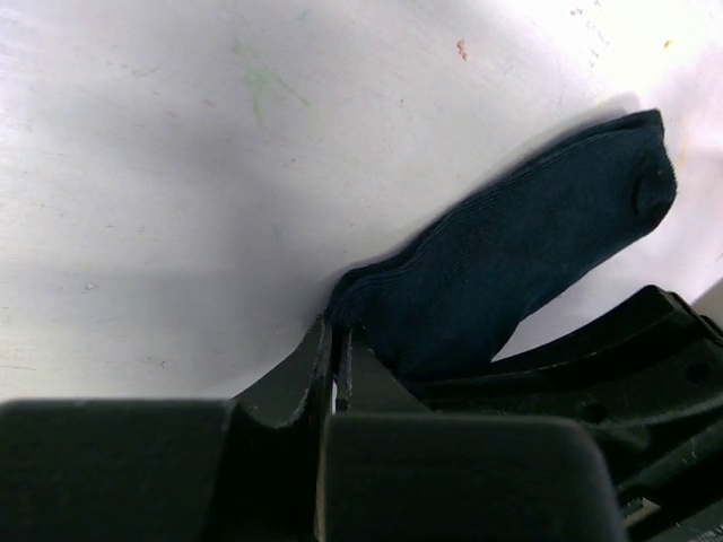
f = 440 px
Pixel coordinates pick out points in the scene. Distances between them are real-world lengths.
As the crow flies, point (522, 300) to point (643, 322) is 0.044 meters.
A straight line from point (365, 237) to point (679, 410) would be 0.110 meters long.
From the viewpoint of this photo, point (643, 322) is 0.162 meters away.
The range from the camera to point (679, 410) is 0.132 meters.
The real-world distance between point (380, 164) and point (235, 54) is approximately 0.053 meters.
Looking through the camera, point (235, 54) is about 0.104 meters away.
